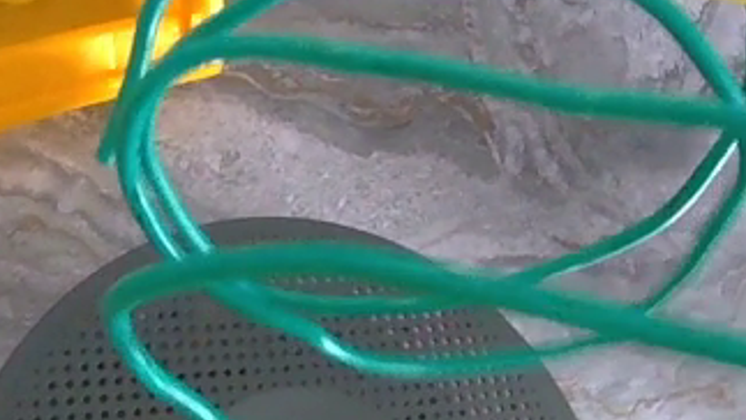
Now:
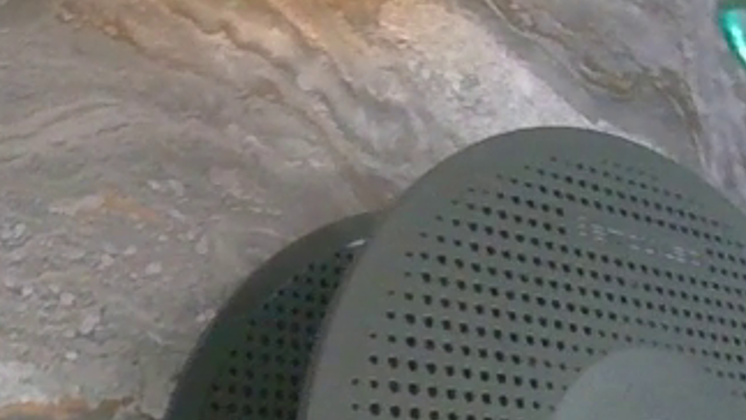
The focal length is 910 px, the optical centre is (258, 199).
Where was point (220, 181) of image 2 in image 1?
out of view
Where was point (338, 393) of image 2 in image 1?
out of view
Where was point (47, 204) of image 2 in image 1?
out of view
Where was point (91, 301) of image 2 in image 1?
out of view
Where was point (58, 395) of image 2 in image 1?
out of view
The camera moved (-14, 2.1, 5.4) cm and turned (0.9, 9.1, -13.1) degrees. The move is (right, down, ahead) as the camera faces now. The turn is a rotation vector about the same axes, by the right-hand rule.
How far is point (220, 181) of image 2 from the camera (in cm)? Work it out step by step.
Same point in image 1: out of view, so can't triangulate
Depth by eye ~ 24.9 cm
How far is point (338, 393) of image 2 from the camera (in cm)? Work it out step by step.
Same point in image 1: out of view, so can't triangulate
Depth by eye ~ 16.4 cm
